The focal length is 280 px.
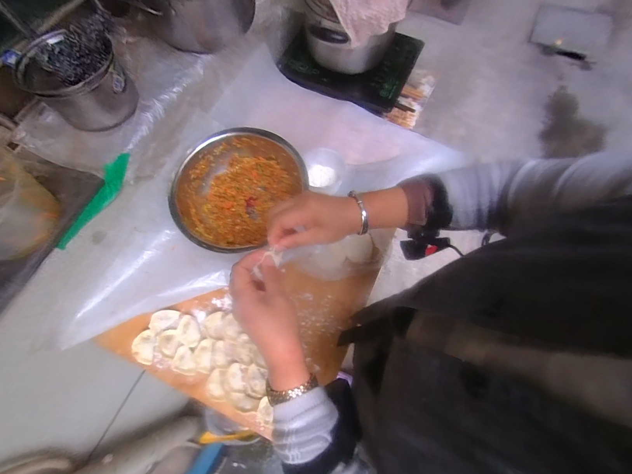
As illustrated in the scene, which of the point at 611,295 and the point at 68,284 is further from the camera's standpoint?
the point at 68,284

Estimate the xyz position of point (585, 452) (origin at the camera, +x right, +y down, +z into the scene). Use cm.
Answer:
(13.2, 10.6, 13.7)

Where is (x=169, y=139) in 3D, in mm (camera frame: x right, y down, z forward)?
(-295, -197, 568)

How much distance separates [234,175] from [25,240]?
374 mm

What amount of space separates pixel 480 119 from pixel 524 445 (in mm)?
2116

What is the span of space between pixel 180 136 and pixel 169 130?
3.9 centimetres

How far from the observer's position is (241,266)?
0.34m

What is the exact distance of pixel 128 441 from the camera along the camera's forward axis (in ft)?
2.86

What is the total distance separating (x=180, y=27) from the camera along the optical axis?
1.675 feet

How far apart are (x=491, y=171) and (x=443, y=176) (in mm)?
59

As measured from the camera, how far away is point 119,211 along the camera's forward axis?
0.52 meters

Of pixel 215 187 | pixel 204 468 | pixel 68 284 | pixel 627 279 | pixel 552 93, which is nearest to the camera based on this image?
pixel 627 279

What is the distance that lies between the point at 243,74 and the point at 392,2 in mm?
371

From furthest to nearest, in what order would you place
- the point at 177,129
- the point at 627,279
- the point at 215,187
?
1. the point at 215,187
2. the point at 177,129
3. the point at 627,279

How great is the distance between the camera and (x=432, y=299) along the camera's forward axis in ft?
0.91

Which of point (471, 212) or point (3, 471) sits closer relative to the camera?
point (471, 212)

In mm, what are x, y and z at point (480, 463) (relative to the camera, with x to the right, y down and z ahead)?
(102, 140, 174)

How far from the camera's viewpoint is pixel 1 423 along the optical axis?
48.3cm

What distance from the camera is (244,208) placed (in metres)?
0.66

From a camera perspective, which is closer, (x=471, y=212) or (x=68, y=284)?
(x=471, y=212)

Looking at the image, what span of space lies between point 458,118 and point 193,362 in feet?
6.59

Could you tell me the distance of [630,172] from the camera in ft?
0.80

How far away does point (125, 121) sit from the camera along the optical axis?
1.632 ft
